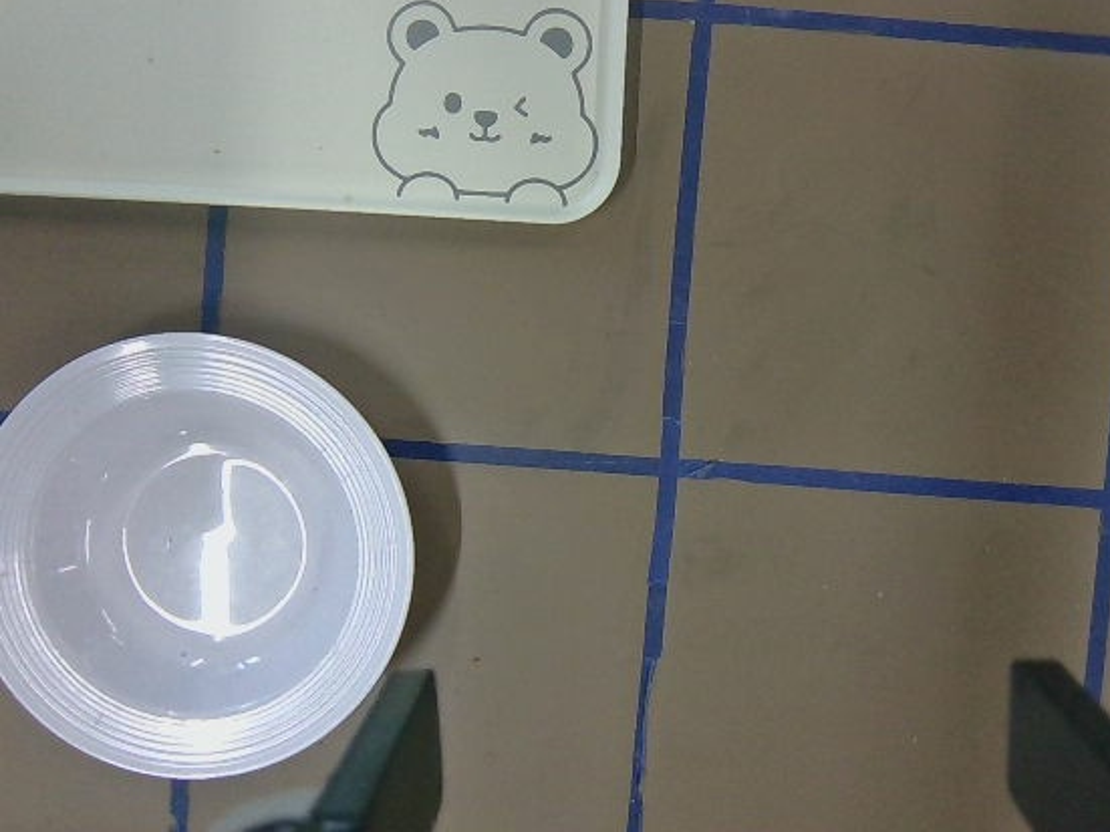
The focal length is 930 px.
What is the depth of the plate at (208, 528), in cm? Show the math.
Physical size ≈ 22.6 cm
Opposite edges: (206, 335), (206, 776)
Apparent size = 776 - 335 = 441 px
Distance from the camera = focal length * physical size / apparent size = 930 * 22.6 / 441 = 47.7 cm
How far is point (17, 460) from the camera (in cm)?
46.0
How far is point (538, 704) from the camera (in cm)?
49.9
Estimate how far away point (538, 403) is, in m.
0.494
